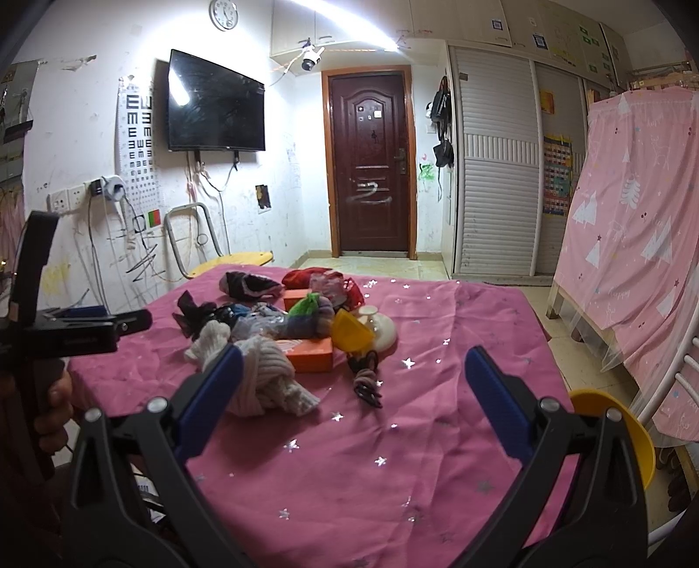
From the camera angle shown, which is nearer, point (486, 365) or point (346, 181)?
point (486, 365)

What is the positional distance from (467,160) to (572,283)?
1163 mm

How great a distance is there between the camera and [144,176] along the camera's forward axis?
848 mm

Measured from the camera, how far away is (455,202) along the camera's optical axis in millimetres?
1941

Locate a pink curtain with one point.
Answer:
[634, 227]

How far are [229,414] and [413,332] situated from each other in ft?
0.677

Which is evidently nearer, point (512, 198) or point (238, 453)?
point (238, 453)

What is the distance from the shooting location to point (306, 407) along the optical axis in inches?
7.18

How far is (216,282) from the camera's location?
44.0 cm

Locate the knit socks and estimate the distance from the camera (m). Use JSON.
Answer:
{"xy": [267, 376], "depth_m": 0.174}

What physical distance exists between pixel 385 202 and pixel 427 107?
1069 mm

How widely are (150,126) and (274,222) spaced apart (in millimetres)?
1405

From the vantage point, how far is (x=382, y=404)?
0.195 m

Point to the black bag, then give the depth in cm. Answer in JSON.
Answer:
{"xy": [192, 313], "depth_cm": 25.4}

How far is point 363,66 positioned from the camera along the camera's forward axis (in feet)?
6.861

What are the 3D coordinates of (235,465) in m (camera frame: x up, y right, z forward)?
(-0.128, -0.081, 0.135)

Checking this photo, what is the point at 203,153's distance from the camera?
1.213 metres

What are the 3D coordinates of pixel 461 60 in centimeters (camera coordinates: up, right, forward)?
(167.1, 83.4, 146.7)

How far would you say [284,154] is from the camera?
88.04 inches

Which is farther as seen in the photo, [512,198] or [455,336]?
[512,198]
